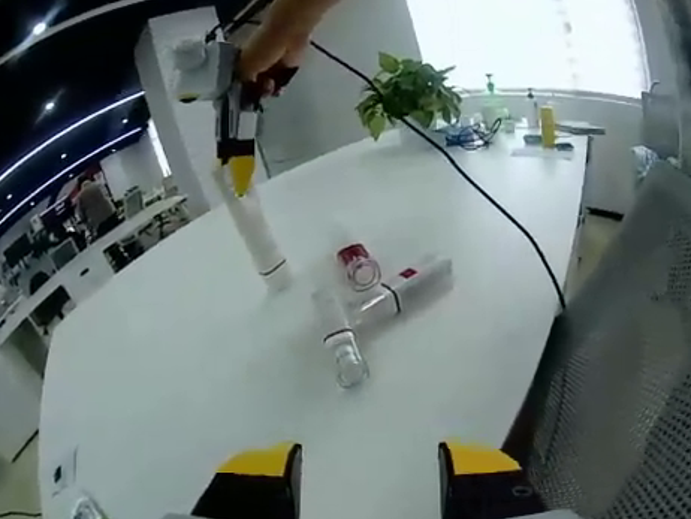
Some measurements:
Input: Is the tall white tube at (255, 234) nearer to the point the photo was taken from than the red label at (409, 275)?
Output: no
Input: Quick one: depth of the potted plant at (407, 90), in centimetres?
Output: That's 93.9 centimetres.
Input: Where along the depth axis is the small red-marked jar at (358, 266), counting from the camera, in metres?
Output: The depth is 0.374 metres.
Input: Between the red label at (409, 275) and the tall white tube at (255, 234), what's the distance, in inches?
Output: That's roughly 7.8 inches.
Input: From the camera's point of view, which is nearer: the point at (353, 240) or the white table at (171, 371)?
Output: the white table at (171, 371)
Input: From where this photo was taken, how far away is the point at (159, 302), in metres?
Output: Somewhere near 0.532 metres.
